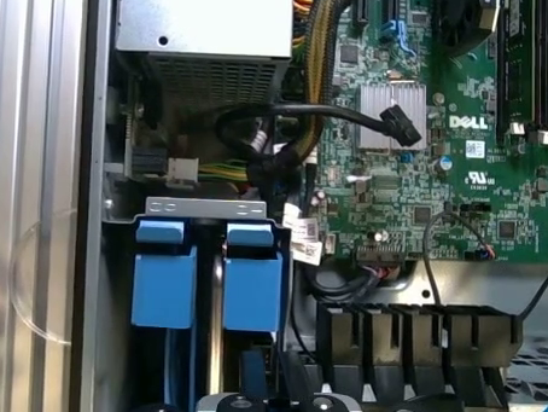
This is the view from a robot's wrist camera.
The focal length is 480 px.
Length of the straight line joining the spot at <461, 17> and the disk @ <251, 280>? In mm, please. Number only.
207

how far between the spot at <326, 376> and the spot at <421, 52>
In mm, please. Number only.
220

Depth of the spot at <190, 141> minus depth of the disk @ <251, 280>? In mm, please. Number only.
128

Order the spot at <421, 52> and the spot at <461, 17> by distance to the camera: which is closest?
spot at <461, 17>

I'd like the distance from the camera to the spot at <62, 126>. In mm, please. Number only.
325

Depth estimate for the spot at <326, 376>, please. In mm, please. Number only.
244

